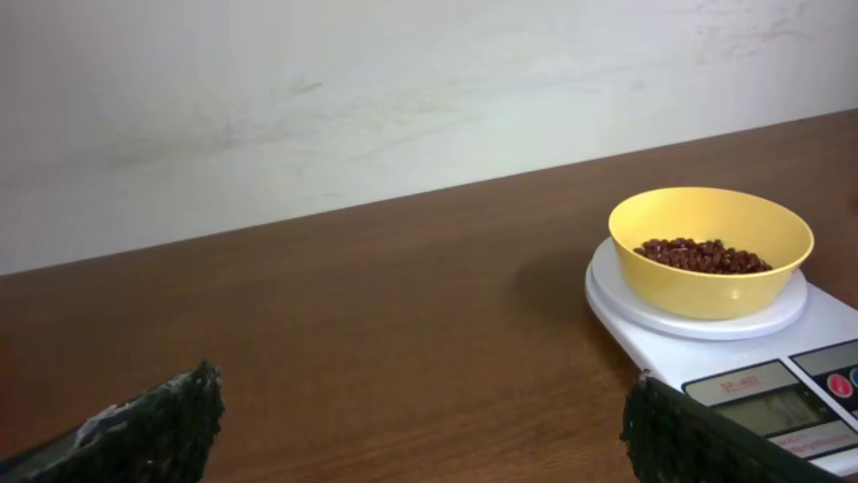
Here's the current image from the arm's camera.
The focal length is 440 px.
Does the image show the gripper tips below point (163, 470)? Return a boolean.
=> False.
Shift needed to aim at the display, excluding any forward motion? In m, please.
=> Needs 0.202m right and 0.124m down to point at the display.
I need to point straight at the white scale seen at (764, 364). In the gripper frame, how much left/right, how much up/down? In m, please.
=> The in-plane displacement from the gripper axis to the white scale seen at (764, 364) amounts to 0.211m right and 0.115m down.
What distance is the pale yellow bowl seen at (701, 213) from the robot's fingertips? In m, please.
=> My estimate: 0.350m.
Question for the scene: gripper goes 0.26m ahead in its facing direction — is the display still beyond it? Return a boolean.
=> False
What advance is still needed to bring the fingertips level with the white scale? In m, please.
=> That'd be 0.139m.
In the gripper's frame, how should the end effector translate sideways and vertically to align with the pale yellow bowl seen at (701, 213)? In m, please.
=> The in-plane displacement from the gripper axis to the pale yellow bowl seen at (701, 213) amounts to 0.225m right and 0.063m down.
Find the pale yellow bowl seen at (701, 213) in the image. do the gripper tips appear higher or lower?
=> In the image, the gripper tips appear lower than the pale yellow bowl seen at (701, 213).
